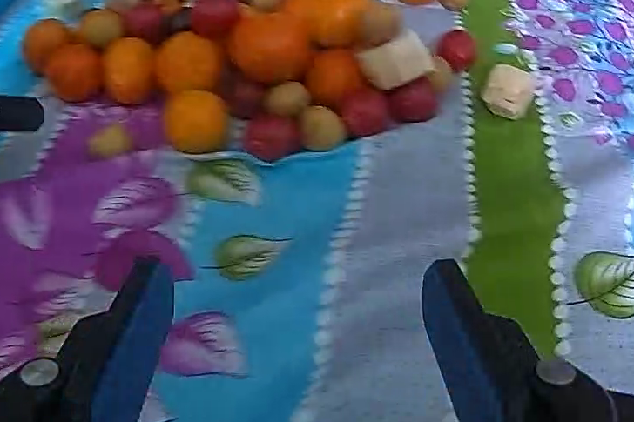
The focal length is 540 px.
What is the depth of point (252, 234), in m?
0.252
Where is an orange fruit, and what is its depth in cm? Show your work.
Position in the image: (196, 116)
Edges: (163, 121), (229, 121)
Size in the image = 229 − 163 = 66 px
Physical size ≈ 3.7 cm
Distance from the camera = focal length × physical size ÷ size in the image = 540 × 3.7 ÷ 66 = 30.3 cm
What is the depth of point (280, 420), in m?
0.180
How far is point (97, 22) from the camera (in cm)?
32.6
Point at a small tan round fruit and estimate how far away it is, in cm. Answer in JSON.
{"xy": [288, 100], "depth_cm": 29.7}
